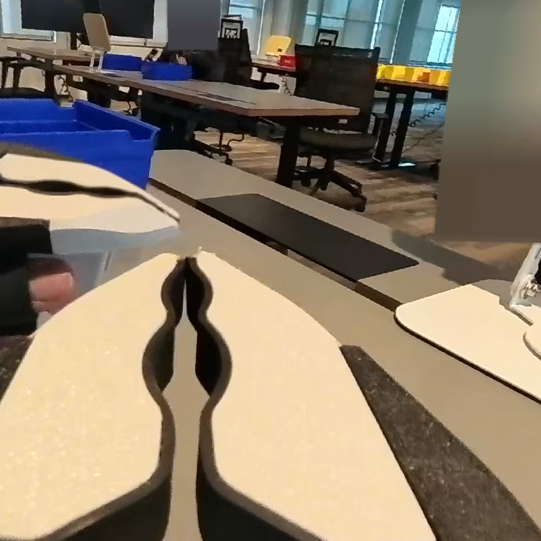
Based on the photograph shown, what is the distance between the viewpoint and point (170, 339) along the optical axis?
10.1 cm

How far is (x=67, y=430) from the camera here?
0.071 metres

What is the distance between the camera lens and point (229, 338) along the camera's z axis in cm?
9.3

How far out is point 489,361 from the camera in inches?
14.72

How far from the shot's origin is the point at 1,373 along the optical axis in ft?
0.259

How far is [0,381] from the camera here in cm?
7.7

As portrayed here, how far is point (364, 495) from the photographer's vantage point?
6.9 centimetres
